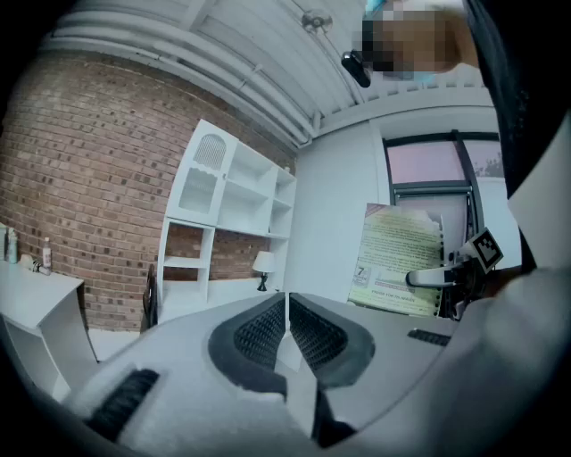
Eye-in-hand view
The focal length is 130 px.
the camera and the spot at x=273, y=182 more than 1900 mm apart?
No
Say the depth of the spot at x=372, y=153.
Approximately 115.6 cm.
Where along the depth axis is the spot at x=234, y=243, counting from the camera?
Estimated at 121.4 cm.
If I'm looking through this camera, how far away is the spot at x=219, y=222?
The depth is 104.4 cm.
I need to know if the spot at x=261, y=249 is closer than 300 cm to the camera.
Yes
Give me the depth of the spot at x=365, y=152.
About 121.5 cm.
